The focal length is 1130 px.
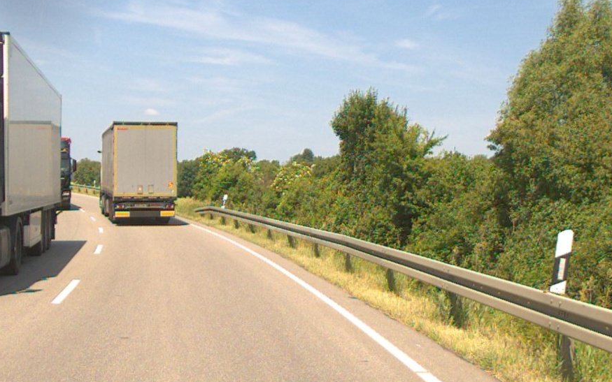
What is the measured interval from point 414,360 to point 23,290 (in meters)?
8.64

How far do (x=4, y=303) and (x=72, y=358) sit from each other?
5411 millimetres

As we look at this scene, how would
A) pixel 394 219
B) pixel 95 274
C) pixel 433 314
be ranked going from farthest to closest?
pixel 394 219 > pixel 95 274 > pixel 433 314

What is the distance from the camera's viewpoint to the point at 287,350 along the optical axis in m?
11.0

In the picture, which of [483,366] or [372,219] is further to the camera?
[372,219]

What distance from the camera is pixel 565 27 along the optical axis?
2785 inches

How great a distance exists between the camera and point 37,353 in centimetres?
1069

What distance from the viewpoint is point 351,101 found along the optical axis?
139ft

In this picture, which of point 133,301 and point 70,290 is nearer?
point 133,301

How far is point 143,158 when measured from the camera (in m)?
43.7

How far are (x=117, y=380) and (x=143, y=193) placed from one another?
3493cm

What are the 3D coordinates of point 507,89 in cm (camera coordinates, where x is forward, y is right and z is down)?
(7365, 1290, -621)

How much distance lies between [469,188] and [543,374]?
86.7 feet

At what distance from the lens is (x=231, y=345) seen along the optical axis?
449 inches

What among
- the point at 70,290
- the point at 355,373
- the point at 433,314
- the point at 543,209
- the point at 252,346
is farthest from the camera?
the point at 543,209

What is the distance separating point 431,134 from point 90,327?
82.1ft

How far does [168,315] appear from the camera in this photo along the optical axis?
14.1 meters

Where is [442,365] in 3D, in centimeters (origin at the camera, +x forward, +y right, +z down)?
(1023, 122, 149)

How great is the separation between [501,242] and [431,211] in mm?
8047

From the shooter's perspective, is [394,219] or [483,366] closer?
[483,366]

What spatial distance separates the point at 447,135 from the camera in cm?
3707

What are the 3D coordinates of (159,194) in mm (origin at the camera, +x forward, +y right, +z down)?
(43897, -5714, 137)

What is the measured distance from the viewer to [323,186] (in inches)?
1950
